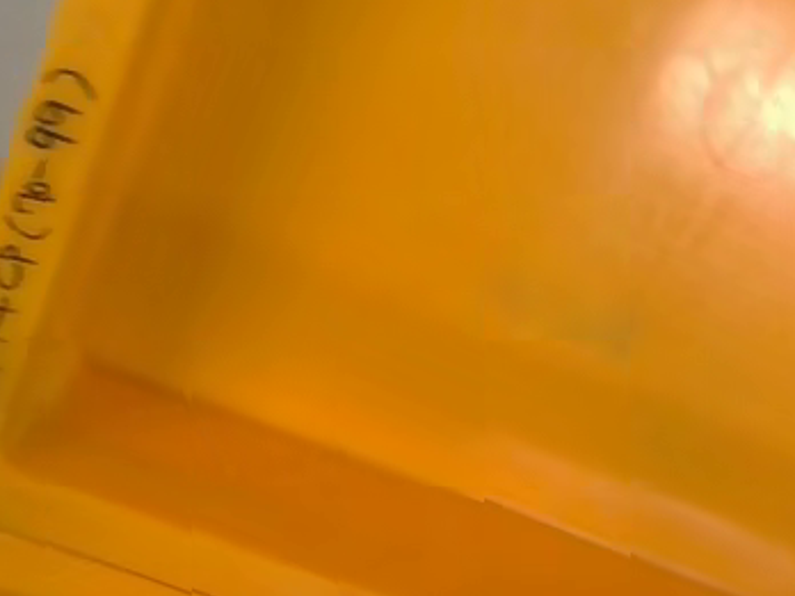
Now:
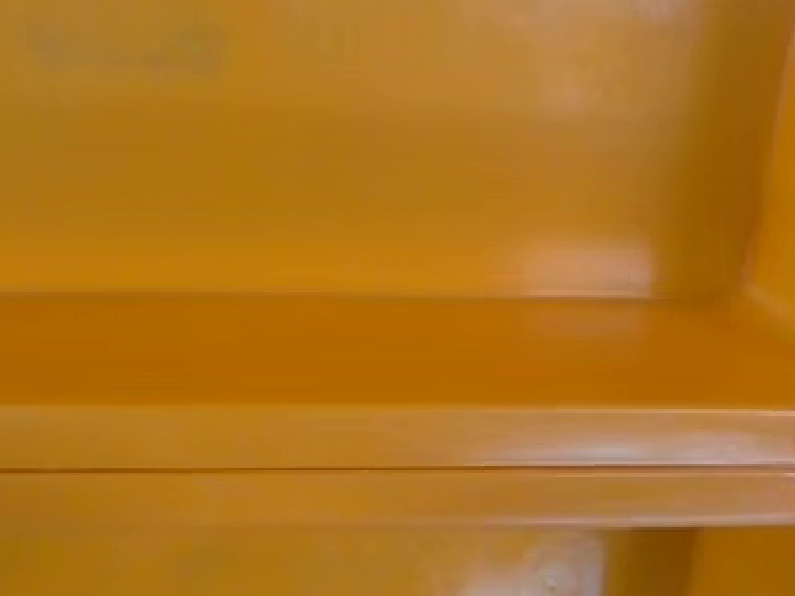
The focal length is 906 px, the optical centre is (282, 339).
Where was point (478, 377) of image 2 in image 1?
out of view
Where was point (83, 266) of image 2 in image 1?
[438, 466]
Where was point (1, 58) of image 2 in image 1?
[462, 288]
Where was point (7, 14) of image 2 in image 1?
[486, 259]
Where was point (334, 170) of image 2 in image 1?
[669, 465]
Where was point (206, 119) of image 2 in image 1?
[594, 393]
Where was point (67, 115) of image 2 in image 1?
[490, 350]
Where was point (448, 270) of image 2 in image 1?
[714, 569]
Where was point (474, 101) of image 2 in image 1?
out of view
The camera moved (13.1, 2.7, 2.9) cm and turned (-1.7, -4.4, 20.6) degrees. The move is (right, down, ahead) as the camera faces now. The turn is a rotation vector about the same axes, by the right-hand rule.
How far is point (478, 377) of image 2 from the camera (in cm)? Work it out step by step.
Match in image 1: out of view, so can't triangulate
Depth by eye ≈ 20.7 cm
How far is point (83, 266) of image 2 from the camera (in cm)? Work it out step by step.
Match in image 1: (438, 466)
Lens distortion: small
Corrected for the turn = (438, 466) rotated by (1.7, 4.4, -20.6) degrees = (539, 365)
Disparity in x = 539 − 83 = 456 px
Pixels from centre = 539 − 282 = 257 px
Depth = (focal length × move right − pixels from centre × move ahead) ÷ disparity = (906 × 13.1 − 257 × 2.9) ÷ 456 = (11868.6 − 745.3) ÷ 456 = 11123.3 ÷ 456 = 24.4 cm
